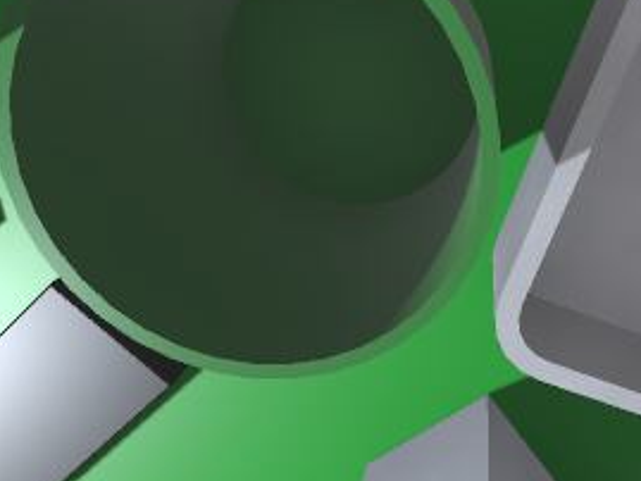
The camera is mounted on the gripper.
Report the depth value at the mug at (251, 117).
about 23.2 cm
Depth-wise, how much farther is the point at (375, 179) than the point at (172, 158)?
about 4.2 cm
how far away is the point at (98, 429) from the camera in this shot
about 25.3 cm
Are the camera and the point at (84, 186) separated by more than 10 cm? Reply YES or NO.
YES
